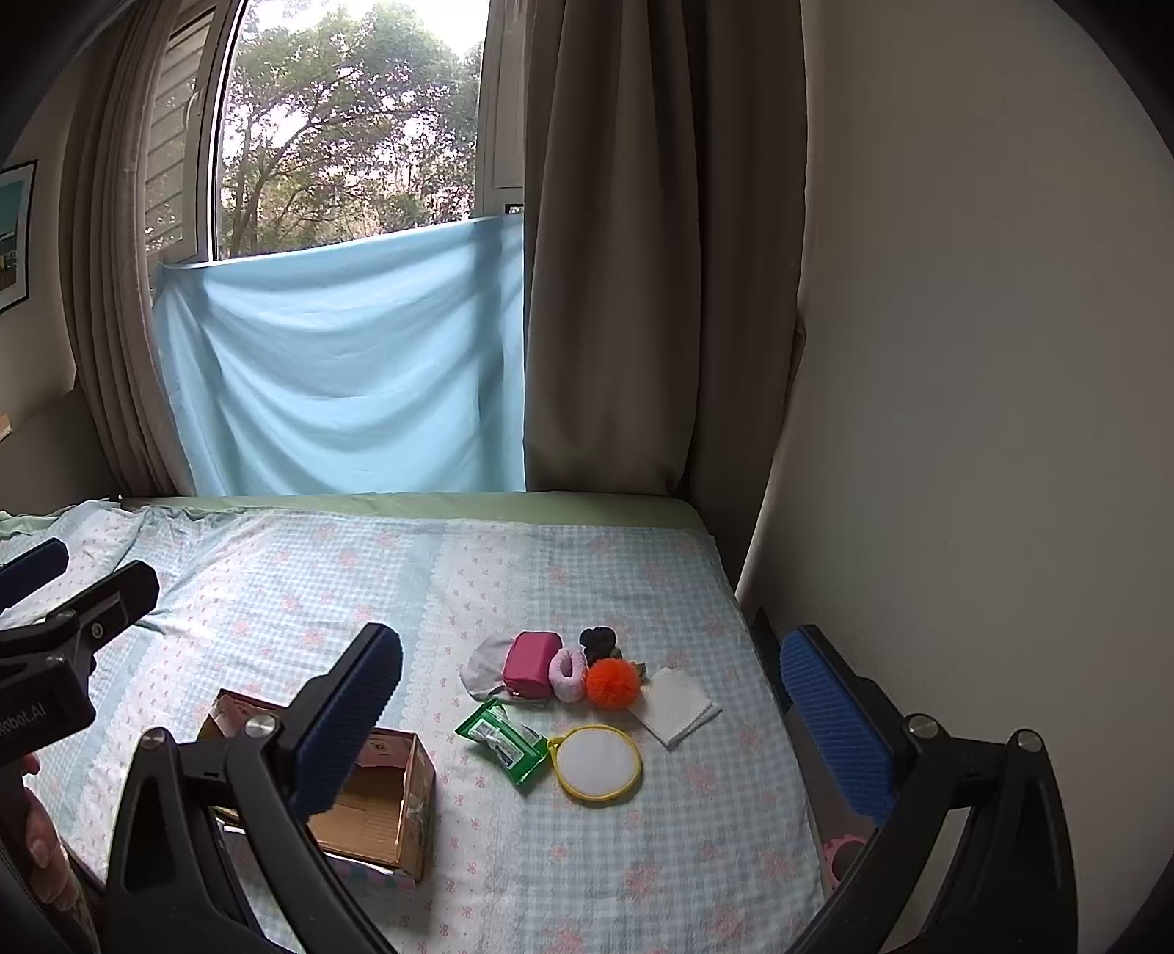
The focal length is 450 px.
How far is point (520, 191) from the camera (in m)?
0.87
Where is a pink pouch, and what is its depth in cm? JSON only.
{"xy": [527, 660], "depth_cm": 60.6}
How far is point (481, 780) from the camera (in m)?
0.48
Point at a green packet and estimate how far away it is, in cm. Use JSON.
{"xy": [515, 743], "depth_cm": 50.2}
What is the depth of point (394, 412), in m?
1.13
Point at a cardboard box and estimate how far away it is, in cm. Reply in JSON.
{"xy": [376, 823], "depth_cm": 40.6}
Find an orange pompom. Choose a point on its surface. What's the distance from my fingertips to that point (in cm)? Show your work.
Where the fingertips would meet: pixel (592, 626), depth ≈ 12.9 cm
Orange pompom: pixel (613, 680), depth ≈ 56.2 cm
Forward = object depth − fingertip depth = 56.2 − 12.9 = 43.3 cm
Right of the fingertips ≈ 3.2 cm
Down from the fingertips ≈ 19.8 cm
Distance = √(forward² + right² + down²) = √(43.3² + 3.2² + 19.8²) = 47.7 cm
